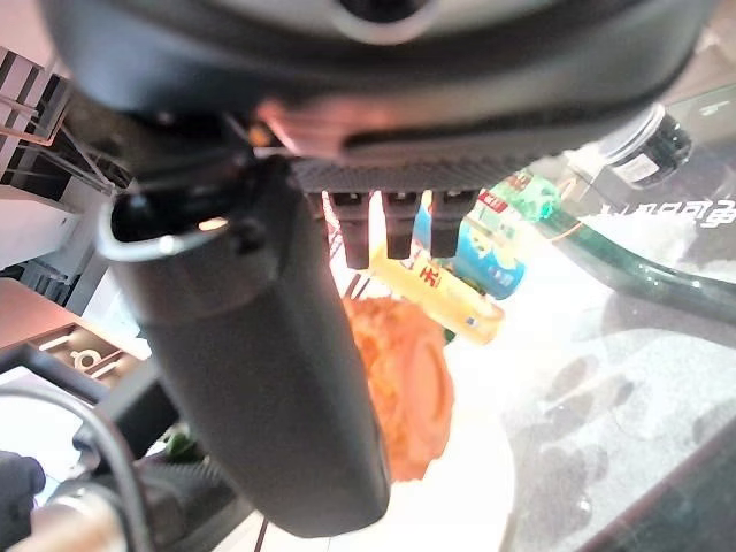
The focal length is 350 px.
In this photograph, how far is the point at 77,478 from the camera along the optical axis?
0.718ft

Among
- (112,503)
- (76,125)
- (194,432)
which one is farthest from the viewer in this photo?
(112,503)

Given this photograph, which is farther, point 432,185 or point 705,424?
point 705,424

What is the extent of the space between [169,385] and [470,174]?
0.072 meters

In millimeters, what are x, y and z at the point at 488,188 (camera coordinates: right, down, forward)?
(28, -23, 81)

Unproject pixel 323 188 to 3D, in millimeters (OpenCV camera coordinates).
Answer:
(-10, -23, 78)

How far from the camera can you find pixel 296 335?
0.062 metres

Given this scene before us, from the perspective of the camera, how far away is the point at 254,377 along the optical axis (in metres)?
0.063

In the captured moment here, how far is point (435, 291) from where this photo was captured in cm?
38.5

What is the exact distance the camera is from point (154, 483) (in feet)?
0.704

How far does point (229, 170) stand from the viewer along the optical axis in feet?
0.174

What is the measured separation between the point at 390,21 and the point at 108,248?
0.164 ft

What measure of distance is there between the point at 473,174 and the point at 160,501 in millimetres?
248

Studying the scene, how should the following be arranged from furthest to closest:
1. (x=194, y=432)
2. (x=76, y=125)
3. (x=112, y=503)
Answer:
1. (x=112, y=503)
2. (x=194, y=432)
3. (x=76, y=125)

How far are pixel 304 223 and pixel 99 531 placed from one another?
237mm

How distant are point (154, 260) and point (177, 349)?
0.054 feet

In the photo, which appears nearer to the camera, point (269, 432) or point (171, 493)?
point (269, 432)

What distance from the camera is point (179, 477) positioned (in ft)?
0.740

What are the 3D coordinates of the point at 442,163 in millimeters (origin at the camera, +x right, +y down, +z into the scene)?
(14, -23, 65)

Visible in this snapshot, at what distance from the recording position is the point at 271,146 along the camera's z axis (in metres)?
0.055

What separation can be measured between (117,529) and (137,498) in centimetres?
1.7

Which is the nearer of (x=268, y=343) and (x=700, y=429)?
(x=268, y=343)

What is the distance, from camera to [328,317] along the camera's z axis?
70 mm
